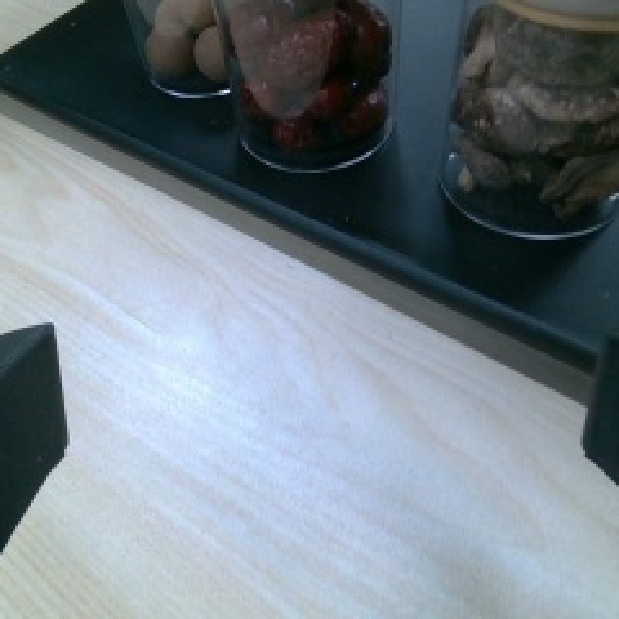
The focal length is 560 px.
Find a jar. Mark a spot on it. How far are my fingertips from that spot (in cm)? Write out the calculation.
Where the fingertips would meet: at (316, 341), depth ≈ 11.2 cm
Jar: at (308, 47), depth ≈ 18.0 cm
Forward = object depth − fingertip depth = 18.0 − 11.2 = 6.8 cm
Right of the fingertips ≈ 0.3 cm
Down from the fingertips ≈ -9.1 cm
Total distance = √(forward² + right² + down²) = √(6.8² + 0.3² + (-9.1)²) = 11.4 cm
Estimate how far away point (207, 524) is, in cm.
15.2
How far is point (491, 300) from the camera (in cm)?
16.6
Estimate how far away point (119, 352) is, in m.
0.189
